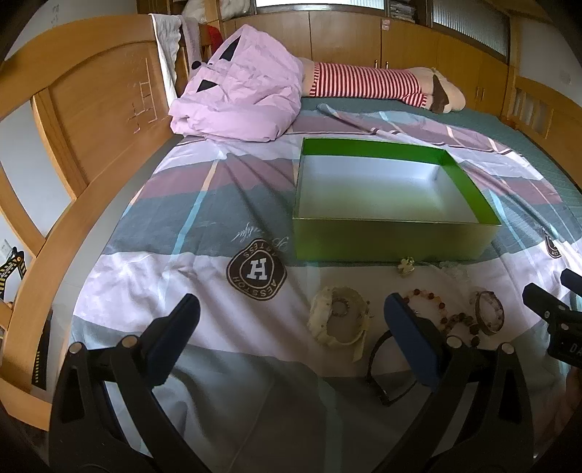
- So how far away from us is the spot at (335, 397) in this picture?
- 15 cm
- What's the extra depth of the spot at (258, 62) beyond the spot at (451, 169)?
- 25 cm
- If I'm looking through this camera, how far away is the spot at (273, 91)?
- 55 cm
